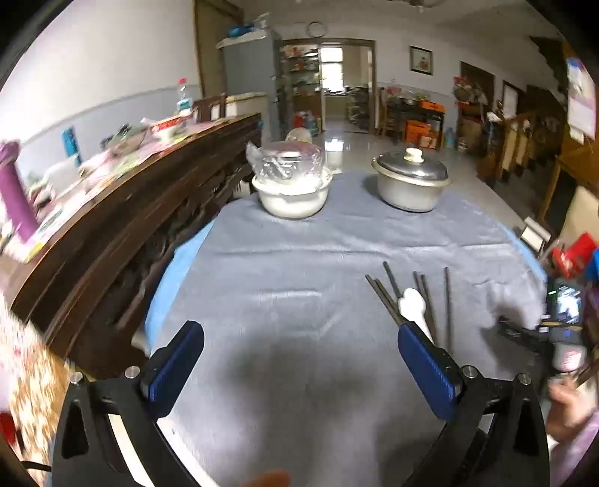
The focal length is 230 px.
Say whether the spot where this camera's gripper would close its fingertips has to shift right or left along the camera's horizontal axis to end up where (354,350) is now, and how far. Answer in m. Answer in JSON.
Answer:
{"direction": "right", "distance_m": 0.070}

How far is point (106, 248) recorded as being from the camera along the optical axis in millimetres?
248

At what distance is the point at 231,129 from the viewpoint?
58.8cm

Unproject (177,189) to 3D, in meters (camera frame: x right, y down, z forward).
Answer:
(-0.247, -0.137, 0.407)

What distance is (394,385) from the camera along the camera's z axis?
0.222 metres

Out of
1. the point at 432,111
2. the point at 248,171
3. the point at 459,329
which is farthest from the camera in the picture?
the point at 432,111

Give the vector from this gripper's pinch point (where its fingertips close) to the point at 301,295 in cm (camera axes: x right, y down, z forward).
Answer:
(0.4, 2.2, 21.2)

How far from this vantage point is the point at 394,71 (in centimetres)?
290.3

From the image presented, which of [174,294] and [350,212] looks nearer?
[174,294]

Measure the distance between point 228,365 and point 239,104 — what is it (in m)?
1.691

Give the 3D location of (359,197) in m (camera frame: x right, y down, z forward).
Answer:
(0.147, -0.144, 0.529)

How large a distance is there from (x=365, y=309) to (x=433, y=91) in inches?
189.22

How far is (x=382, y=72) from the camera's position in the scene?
9.826 feet

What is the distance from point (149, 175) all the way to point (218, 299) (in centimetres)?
25.1

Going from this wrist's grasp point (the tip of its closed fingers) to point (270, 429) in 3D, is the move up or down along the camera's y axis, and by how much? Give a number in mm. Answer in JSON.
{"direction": "down", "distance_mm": 160}

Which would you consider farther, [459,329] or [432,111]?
[432,111]

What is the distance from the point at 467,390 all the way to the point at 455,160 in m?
3.086

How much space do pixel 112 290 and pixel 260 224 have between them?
33.2 centimetres

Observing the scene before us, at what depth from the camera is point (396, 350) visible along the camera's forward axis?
0.834 ft

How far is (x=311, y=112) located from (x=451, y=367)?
4.519 m

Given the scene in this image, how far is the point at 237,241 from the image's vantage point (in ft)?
1.510

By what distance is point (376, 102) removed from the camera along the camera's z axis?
3403mm

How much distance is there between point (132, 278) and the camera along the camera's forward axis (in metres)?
0.304

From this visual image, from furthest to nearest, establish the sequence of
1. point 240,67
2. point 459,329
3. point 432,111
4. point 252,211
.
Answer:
point 432,111
point 240,67
point 252,211
point 459,329

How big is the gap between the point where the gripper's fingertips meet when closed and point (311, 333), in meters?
0.177

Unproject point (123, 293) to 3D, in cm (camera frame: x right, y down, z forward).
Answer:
(-27.7, 5.7, 28.2)

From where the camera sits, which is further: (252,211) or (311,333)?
(252,211)
